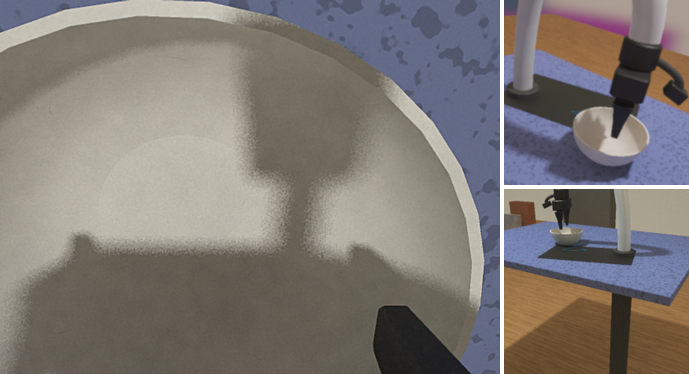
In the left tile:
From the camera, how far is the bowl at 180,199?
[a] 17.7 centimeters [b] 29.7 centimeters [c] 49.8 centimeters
a
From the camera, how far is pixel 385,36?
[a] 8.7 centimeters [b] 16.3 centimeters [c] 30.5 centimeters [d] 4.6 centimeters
b
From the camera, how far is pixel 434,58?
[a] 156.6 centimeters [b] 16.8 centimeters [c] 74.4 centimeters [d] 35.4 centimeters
b
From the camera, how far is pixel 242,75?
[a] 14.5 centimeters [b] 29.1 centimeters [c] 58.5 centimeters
a
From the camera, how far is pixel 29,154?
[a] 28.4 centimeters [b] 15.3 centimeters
b
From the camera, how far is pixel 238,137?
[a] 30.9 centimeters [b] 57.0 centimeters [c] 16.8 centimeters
c
